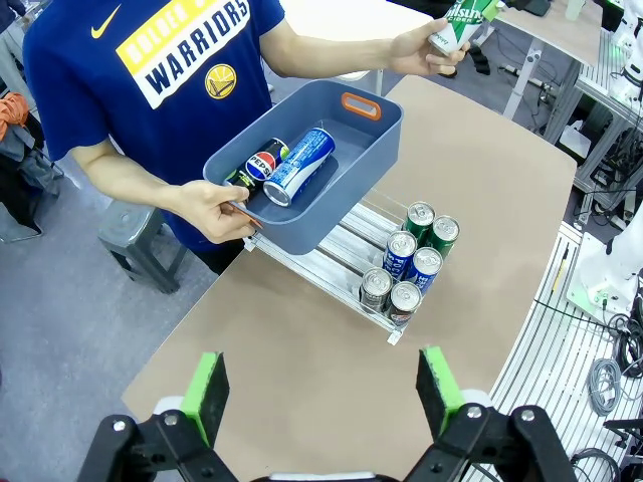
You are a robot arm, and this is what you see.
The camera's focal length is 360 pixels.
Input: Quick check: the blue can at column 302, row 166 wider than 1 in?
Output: Yes
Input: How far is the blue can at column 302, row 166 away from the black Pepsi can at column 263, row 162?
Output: 2.4 in
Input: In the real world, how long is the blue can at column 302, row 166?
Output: 5.5 in
